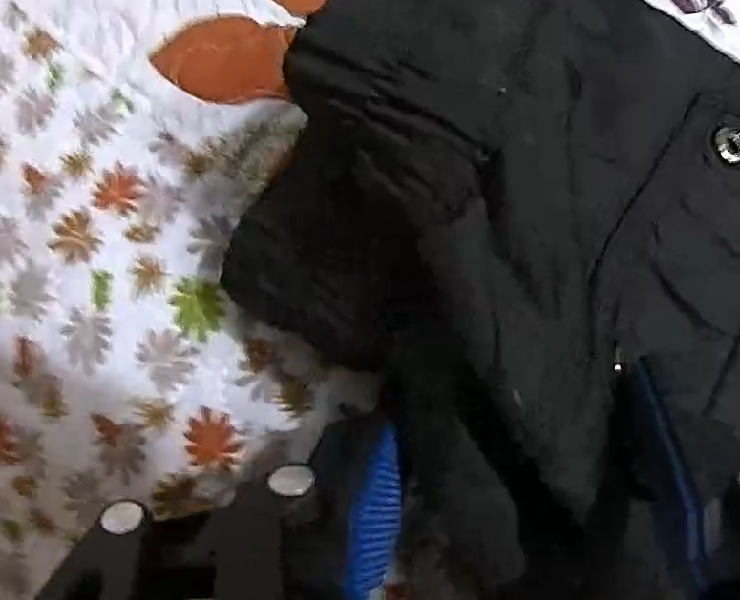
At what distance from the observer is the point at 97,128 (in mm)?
136

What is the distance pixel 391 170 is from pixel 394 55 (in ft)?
0.082

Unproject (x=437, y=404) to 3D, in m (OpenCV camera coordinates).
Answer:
(0.013, 0.021, 0.114)

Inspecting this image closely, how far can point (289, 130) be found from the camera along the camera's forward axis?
0.150m

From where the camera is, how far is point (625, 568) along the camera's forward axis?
0.339 feet

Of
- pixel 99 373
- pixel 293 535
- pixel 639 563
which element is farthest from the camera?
pixel 99 373

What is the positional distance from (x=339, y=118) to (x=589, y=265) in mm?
61

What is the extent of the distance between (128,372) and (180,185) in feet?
0.152

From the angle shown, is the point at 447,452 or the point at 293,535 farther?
the point at 447,452

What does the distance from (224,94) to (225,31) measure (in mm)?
22

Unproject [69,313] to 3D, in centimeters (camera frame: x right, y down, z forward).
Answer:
(-7.1, 0.5, 12.4)

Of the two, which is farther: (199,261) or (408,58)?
(199,261)

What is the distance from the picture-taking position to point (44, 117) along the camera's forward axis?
13.3 cm

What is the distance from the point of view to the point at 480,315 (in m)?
0.109

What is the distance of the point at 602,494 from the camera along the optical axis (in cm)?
10.5

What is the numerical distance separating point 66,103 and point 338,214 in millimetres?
83

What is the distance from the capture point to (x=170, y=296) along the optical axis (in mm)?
131

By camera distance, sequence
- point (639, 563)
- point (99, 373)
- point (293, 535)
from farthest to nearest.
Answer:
point (99, 373) → point (639, 563) → point (293, 535)

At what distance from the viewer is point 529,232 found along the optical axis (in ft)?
0.374

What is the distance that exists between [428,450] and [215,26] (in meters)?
0.127

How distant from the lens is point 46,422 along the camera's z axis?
11.8 cm

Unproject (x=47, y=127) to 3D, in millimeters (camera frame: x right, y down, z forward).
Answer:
(-87, -40, 133)

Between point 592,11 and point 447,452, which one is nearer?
point 447,452
